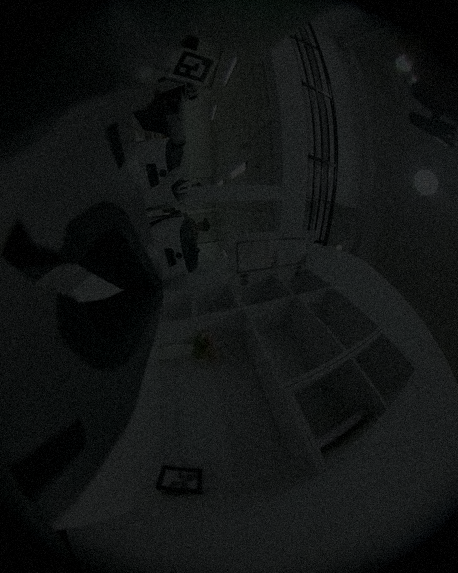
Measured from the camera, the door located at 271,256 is 901 millimeters away.
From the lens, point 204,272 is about 1600 millimeters away.
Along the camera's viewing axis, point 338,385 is 439 millimeters out.
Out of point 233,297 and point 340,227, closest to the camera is point 233,297.
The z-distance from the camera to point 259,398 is 524 millimeters.
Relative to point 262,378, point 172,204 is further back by 1024 millimeters.
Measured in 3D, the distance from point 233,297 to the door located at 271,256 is 386 millimeters.
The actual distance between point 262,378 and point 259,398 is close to 108 millimeters.
